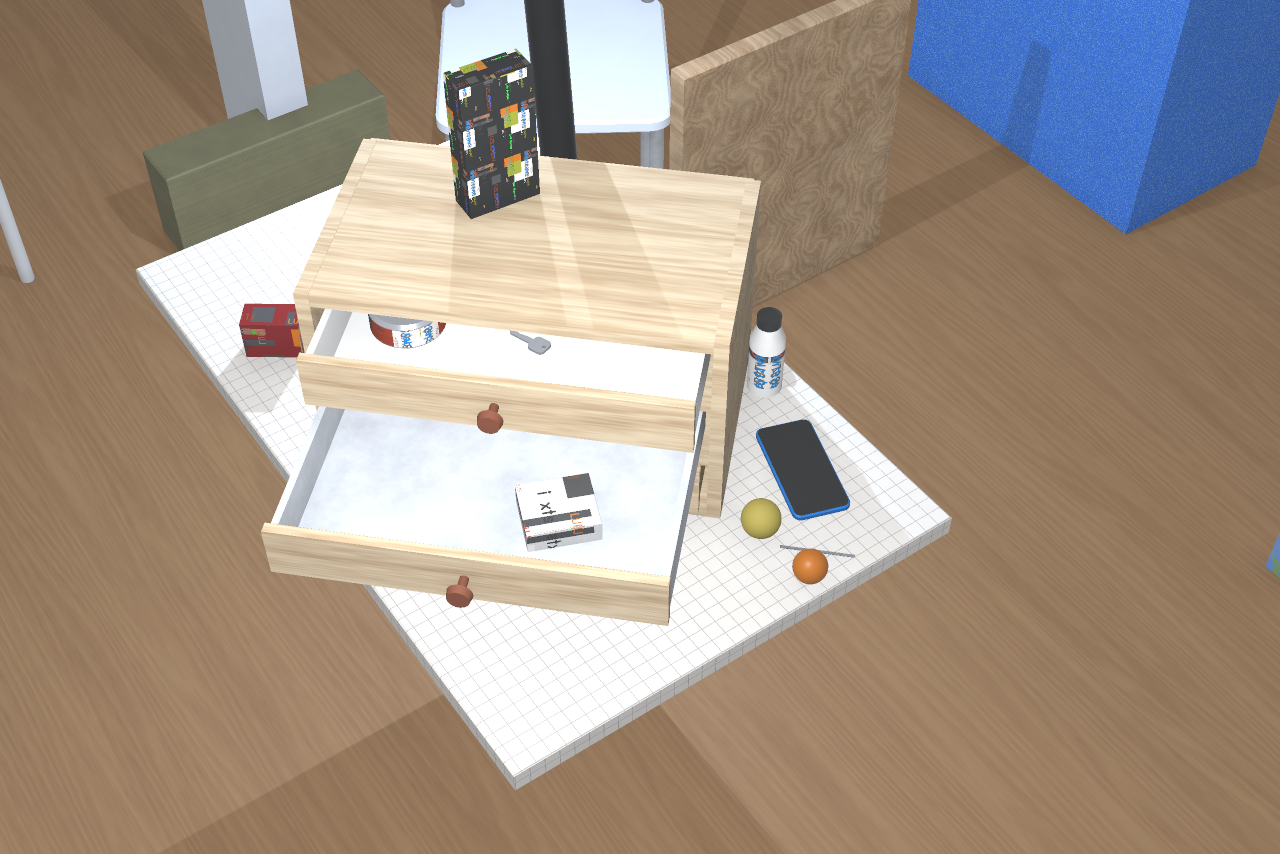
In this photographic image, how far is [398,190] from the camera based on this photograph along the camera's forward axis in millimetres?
1909

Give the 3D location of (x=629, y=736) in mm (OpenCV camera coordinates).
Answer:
(-17, 504, 2756)

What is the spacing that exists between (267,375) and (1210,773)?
1626 mm

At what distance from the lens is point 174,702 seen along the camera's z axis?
2800mm

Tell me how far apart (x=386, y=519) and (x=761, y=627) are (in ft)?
1.38

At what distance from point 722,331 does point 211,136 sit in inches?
80.43

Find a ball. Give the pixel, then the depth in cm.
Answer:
(810, 566), 185.0 cm

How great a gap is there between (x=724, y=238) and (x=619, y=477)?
0.937 feet

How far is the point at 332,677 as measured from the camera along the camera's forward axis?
2.83 m

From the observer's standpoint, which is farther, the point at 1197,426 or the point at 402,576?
the point at 1197,426

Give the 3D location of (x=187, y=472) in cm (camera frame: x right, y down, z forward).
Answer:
(-84.1, 8.5, 314.6)

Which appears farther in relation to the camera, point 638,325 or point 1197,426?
point 1197,426

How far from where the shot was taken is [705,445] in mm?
1880

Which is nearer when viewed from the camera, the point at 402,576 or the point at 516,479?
the point at 402,576

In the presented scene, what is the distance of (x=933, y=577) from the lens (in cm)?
297.8

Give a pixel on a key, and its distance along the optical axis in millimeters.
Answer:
(534, 343), 1856 millimeters

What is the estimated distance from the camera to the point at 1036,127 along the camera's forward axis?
3.69 m

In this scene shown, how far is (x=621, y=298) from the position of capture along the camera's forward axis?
178.7 centimetres

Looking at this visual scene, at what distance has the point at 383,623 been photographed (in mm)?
2910
